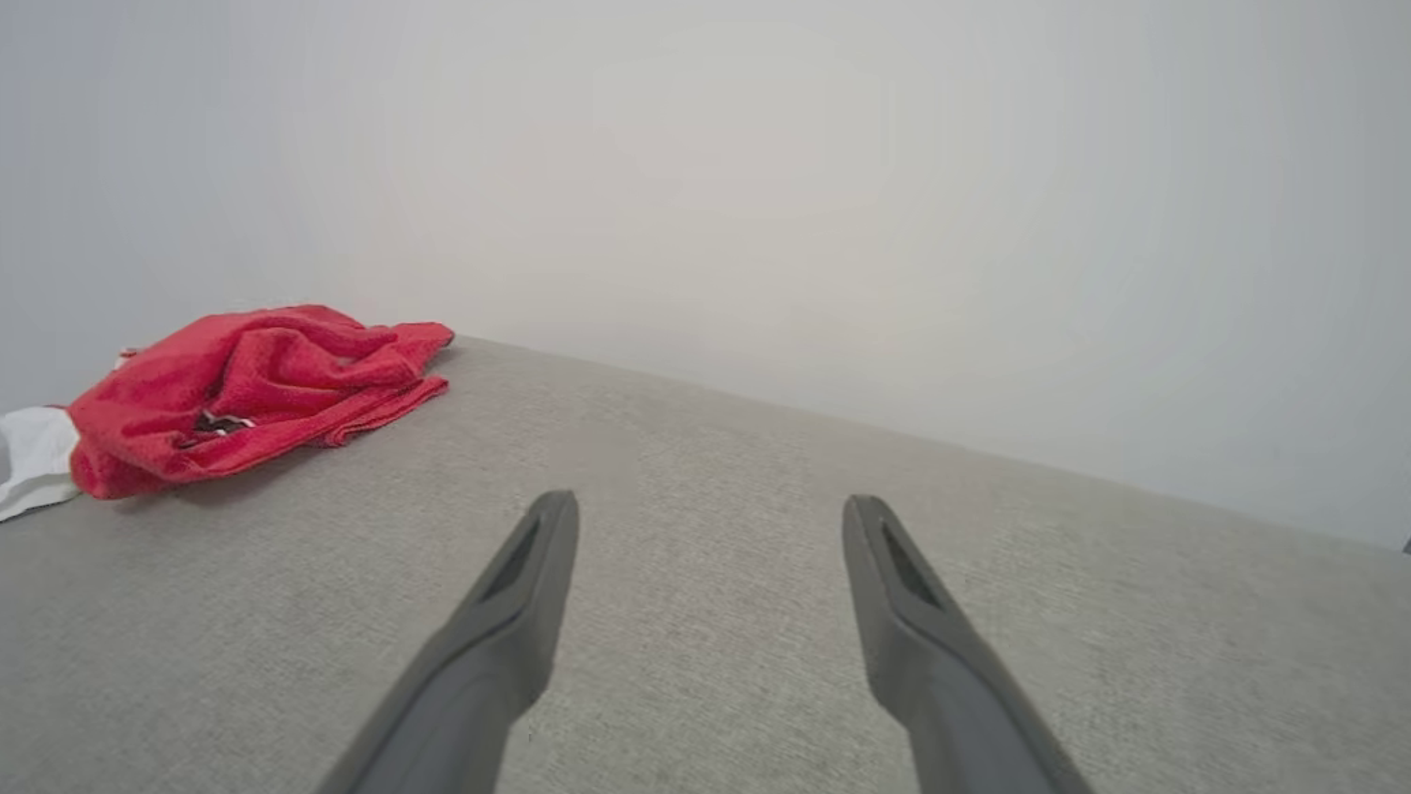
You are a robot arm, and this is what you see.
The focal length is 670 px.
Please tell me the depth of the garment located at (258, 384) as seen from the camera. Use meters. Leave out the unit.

0.363

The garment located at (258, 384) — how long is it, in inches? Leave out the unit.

8.5

